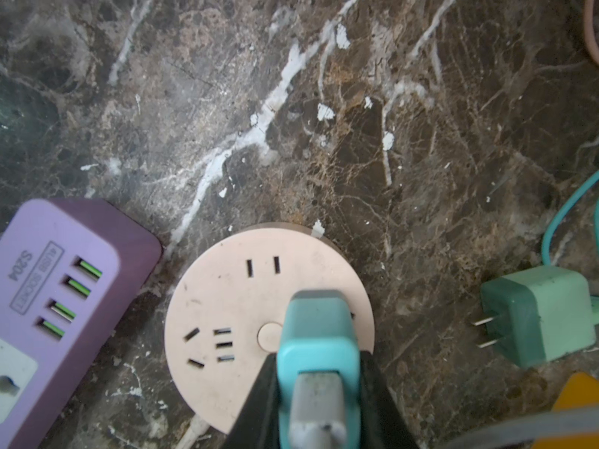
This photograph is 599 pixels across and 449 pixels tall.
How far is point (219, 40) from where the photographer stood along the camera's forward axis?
0.457ft

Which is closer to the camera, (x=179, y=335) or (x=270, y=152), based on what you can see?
(x=179, y=335)

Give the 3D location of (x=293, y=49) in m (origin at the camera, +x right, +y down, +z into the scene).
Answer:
(-0.003, -0.090, 0.138)

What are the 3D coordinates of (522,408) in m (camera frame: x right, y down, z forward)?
(0.147, 0.113, 0.153)

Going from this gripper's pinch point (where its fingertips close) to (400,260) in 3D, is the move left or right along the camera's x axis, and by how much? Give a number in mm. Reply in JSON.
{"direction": "right", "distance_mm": 54}

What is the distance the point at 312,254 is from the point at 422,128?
3.73 inches

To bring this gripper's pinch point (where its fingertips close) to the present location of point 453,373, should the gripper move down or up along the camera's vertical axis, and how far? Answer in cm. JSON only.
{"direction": "down", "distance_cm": 3.9}

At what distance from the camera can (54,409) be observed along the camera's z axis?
14.8 cm

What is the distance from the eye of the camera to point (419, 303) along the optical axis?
0.488 feet

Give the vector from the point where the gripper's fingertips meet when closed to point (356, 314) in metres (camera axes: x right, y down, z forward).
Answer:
(0.021, -0.009, 0.026)

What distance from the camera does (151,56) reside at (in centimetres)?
14.1

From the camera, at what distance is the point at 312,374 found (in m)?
0.079

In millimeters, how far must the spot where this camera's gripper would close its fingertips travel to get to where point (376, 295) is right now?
68

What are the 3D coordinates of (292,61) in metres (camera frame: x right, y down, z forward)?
(-0.003, -0.085, 0.139)

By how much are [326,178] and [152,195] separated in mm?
98

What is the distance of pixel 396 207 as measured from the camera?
14.4 centimetres

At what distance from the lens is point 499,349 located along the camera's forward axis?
139mm

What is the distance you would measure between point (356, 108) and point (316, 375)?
125 mm

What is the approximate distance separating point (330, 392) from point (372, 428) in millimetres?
15

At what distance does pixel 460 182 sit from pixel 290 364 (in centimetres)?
13.4

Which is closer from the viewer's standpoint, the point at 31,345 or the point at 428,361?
the point at 31,345

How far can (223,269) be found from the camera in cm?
12.0

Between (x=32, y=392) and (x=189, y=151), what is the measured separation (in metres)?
0.127

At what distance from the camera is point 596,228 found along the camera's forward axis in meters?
0.128

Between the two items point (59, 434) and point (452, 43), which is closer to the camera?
point (452, 43)
